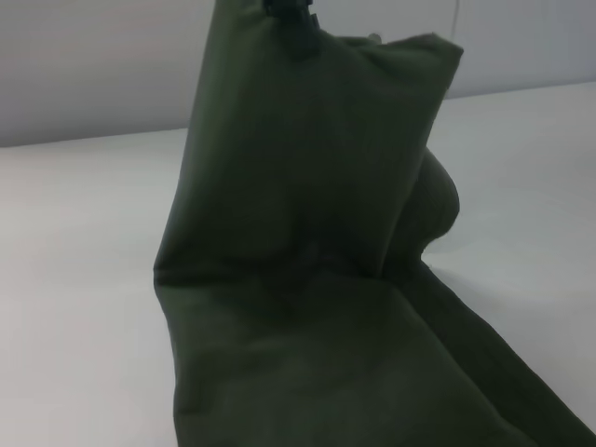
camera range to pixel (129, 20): 30.6 inches
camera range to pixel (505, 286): 19.8 inches
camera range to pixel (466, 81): 40.0 inches
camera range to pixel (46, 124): 31.7 inches
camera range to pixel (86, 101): 31.8 inches
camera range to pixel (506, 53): 39.6 inches
